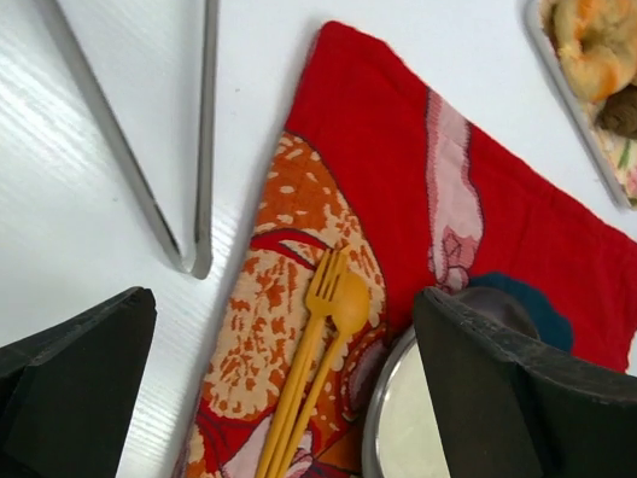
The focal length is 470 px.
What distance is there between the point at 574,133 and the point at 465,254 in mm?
207

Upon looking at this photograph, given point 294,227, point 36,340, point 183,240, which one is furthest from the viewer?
point 294,227

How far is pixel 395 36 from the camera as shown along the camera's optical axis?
14.26 inches

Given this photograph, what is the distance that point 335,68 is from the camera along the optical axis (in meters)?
0.324

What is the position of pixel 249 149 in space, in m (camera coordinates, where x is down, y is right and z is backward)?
(-0.058, -0.045, -0.305)

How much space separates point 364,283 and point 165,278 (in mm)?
149

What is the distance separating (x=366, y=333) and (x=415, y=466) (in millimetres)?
127

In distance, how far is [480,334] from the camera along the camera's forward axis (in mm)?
102

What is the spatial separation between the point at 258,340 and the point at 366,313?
8.7 cm

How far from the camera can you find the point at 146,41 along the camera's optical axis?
0.872ft

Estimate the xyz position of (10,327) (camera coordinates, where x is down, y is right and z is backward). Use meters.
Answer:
(0.047, -0.163, -0.241)

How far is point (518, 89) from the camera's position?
17.59 inches

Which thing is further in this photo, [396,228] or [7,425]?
[396,228]

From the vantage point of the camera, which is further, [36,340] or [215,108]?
[215,108]

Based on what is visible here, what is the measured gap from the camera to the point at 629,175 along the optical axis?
566 millimetres

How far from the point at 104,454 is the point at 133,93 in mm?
211

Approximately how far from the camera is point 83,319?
112 mm

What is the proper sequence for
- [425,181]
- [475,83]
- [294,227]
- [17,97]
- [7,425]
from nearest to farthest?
[7,425] → [17,97] → [294,227] → [425,181] → [475,83]

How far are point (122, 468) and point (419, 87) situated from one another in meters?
0.332

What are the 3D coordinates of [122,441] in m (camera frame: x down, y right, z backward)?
(0.055, -0.053, -0.124)

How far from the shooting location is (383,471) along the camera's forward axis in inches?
14.50

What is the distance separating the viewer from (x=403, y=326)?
15.05 inches

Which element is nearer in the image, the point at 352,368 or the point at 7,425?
the point at 7,425
